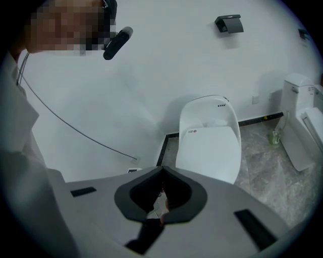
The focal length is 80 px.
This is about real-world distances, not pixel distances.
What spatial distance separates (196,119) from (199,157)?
284mm

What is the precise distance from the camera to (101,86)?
1.753ft

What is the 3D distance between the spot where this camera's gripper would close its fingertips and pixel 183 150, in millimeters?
418

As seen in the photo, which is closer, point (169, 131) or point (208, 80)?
point (208, 80)

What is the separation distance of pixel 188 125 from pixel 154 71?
23.14 inches

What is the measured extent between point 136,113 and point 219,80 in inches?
35.59

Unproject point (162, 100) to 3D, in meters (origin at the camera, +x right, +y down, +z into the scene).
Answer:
(-0.007, -0.331, 0.826)

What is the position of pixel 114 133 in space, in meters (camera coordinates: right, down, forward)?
(-0.421, 0.035, 0.603)

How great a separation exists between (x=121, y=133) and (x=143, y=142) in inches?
11.09

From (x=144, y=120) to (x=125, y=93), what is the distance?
0.387 metres

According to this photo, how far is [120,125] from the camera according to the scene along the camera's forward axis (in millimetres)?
661

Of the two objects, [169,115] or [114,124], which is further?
[169,115]

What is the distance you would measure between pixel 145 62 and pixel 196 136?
30.41 inches

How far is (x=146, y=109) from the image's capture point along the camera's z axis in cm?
97.7

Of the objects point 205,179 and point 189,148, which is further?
point 189,148

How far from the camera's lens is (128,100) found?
78.5cm

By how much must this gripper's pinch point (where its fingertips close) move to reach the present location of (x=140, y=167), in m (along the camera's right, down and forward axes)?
(-0.233, 0.353, 0.646)

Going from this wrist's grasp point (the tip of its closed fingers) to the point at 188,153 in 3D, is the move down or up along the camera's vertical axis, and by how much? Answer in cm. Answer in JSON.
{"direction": "down", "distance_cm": 10.2}

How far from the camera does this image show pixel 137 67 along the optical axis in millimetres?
605

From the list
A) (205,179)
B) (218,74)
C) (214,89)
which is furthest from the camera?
(214,89)

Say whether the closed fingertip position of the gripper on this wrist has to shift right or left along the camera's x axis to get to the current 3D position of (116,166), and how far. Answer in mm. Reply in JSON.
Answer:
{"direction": "left", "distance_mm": 384}

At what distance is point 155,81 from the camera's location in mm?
685

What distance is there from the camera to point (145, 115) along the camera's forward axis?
3.212 feet

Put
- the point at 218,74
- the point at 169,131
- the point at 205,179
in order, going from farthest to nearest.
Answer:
the point at 169,131
the point at 218,74
the point at 205,179

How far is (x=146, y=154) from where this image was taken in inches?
33.87

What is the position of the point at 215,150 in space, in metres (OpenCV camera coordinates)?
(0.296, 0.117, 0.375)

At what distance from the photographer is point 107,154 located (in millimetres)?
513
